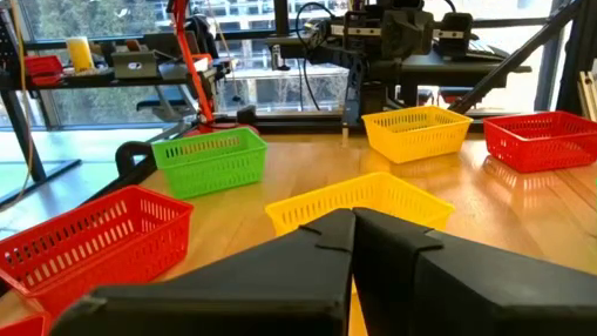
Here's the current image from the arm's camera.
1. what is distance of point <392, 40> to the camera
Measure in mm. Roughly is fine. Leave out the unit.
541
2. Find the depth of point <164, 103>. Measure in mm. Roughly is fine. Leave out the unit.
3128
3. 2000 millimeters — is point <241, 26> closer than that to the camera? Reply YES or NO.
NO
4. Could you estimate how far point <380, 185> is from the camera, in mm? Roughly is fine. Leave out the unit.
445
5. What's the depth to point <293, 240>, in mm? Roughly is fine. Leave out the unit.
70
